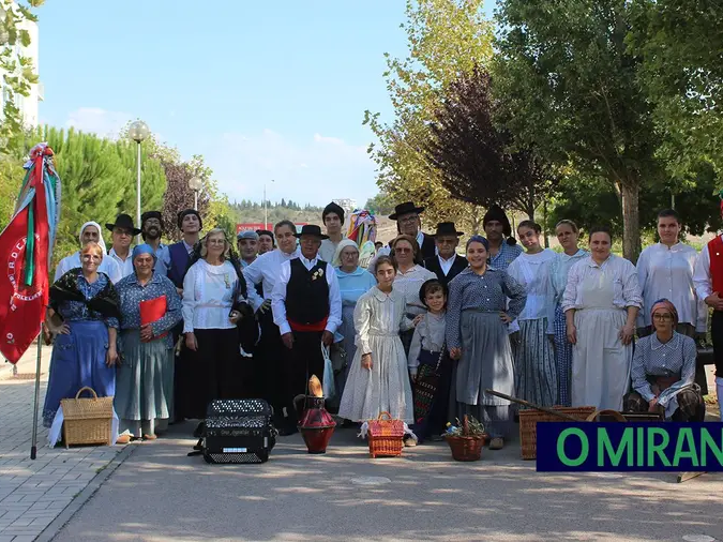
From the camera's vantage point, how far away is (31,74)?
1260 cm

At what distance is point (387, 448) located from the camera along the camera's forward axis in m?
9.59

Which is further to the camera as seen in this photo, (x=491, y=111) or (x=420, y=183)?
(x=420, y=183)

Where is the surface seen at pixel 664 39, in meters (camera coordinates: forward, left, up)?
(11.15, -3.14, 2.40)

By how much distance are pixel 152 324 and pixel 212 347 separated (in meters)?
0.68

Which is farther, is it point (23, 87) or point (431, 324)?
point (23, 87)

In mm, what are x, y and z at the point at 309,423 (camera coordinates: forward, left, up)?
(9741, 480, -1395)

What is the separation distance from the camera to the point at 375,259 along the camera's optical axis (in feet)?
35.5

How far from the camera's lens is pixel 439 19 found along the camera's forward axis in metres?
36.3

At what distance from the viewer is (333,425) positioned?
9.84m

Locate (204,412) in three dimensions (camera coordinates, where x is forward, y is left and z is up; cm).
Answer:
(1101, 163, -147)

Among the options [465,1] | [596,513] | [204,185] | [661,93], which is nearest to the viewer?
[596,513]

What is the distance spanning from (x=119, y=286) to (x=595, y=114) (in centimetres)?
1581

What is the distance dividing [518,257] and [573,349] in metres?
1.11

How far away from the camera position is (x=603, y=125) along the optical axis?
24216mm

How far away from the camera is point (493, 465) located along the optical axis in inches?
364

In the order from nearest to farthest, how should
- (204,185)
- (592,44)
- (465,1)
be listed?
(592,44), (465,1), (204,185)

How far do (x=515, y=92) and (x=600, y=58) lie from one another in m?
2.22

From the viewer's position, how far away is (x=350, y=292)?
37.4 ft

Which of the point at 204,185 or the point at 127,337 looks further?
the point at 204,185

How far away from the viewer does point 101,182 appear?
4954 centimetres

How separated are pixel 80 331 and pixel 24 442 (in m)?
1.26

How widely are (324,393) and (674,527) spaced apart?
4456 millimetres
